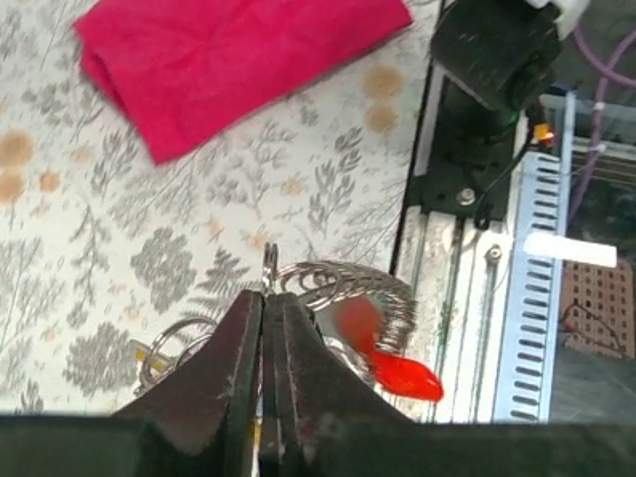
The real-world distance between the spot at pixel <442, 87> and the spot at pixel <209, 388> is approximately 536 mm.
From where the picture was taken, the spot at pixel <442, 87> is about 580 mm away.
Comparing the spot at pixel <218, 124> with the spot at pixel <209, 388>, the object at greater depth is the spot at pixel <218, 124>.
The segment joining the spot at pixel <489, 188> and the spot at pixel <218, 124> has a length of 243 mm.
In camera coordinates, the spot at pixel <76, 53> has a depth of 611 mm.
In this image, the depth of the spot at pixel <489, 188> is roughly 512 mm.
From the viewpoint of this photo, the spot at pixel <316, 135> is 568 mm away.
